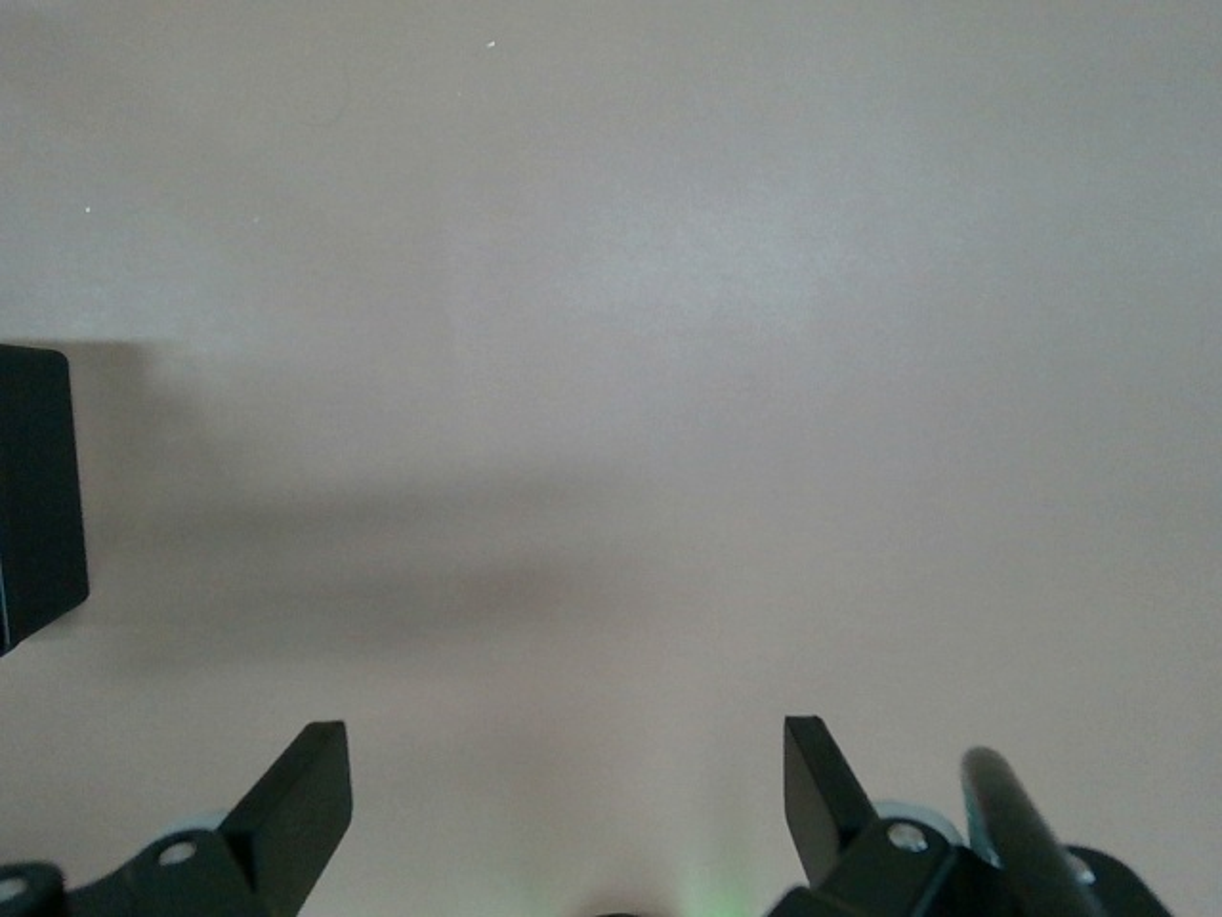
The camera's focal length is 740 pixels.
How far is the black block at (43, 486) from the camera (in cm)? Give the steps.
Actual size ≈ 21.7 cm
Opposite edges: (43, 350), (43, 625)
Size in the image = 625 − 350 = 275 px
Distance = focal length × actual size / size in the image = 740 × 21.7 / 275 = 58.4 cm
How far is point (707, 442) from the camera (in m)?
0.636
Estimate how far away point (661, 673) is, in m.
0.666
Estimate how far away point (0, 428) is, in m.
0.528
